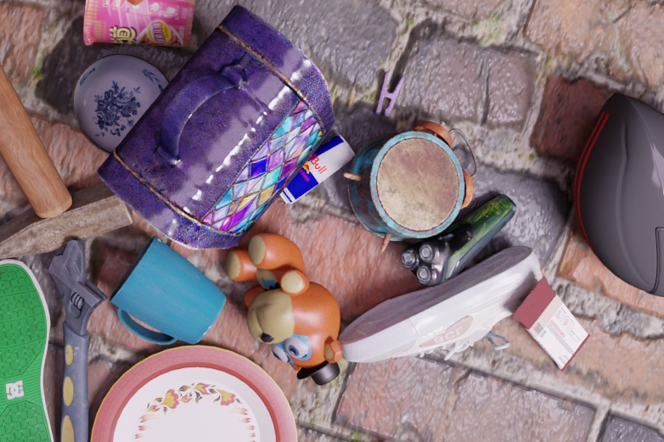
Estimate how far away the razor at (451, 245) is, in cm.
86.8
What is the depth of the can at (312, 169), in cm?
87.2
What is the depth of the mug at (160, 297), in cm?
84.9
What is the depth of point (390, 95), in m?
0.881
